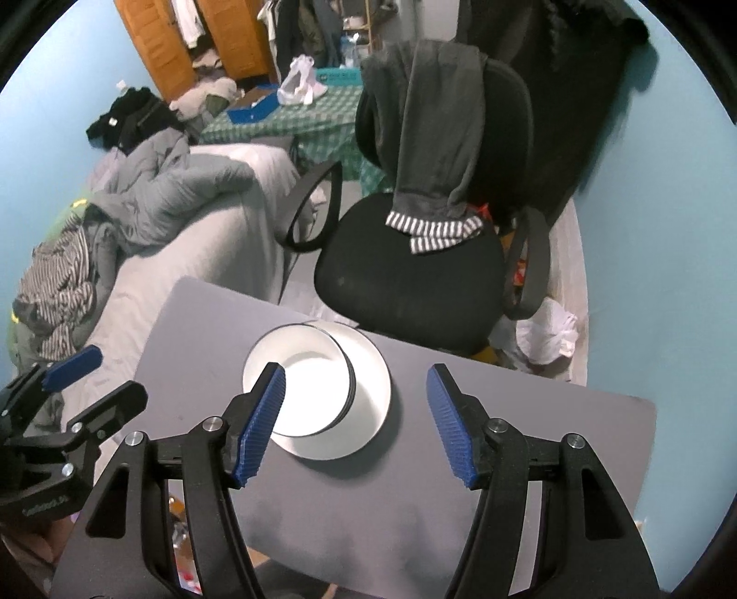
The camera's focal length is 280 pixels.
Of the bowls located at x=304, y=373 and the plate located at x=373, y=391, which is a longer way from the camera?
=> the plate
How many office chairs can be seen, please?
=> There is one office chair.
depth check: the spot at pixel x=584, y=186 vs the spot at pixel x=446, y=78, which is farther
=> the spot at pixel x=584, y=186
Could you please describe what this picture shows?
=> Black gripper jaws with blue pads reach over a grey table holding white dishware, with a black chair, a bed and scattered clothes in the room behind.
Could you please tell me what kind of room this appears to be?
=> A cluttered bedroom.
